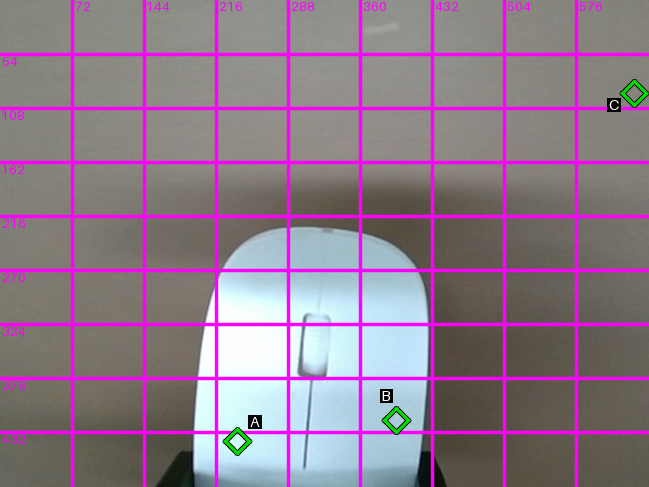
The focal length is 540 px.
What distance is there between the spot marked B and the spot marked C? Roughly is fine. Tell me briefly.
Around 6 inches, point to point.

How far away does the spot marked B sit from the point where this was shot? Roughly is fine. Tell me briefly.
Its depth is about 5 inches.

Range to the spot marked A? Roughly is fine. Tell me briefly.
Looks like 5 inches.

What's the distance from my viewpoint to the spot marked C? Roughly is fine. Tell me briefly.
It's 7 inches away.

